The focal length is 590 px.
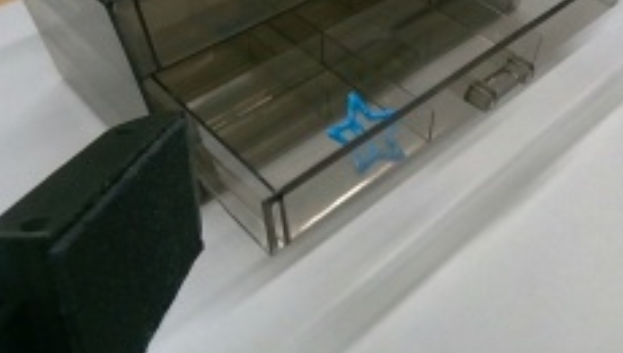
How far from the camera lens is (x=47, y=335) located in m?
0.07

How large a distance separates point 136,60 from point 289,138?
0.09 m

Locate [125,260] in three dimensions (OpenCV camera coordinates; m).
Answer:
(-0.024, 0.011, 0.081)

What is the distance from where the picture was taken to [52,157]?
11.92 inches

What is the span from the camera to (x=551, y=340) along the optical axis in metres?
0.21

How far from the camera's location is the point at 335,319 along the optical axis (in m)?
0.23

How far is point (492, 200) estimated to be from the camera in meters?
0.26

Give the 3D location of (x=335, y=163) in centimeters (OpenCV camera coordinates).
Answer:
(0.9, -0.5, 19.9)

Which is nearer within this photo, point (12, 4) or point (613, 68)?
point (613, 68)

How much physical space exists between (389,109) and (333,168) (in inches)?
4.18

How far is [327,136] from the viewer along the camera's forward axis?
291 mm

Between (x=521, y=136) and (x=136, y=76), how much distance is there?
0.589 ft

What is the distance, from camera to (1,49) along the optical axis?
0.37 m

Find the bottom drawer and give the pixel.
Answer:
(413, 101)

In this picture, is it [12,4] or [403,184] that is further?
[12,4]

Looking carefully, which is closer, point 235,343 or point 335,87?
point 235,343

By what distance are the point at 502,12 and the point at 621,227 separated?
0.509 ft

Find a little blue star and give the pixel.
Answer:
[365,133]

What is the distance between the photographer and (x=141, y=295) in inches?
3.36
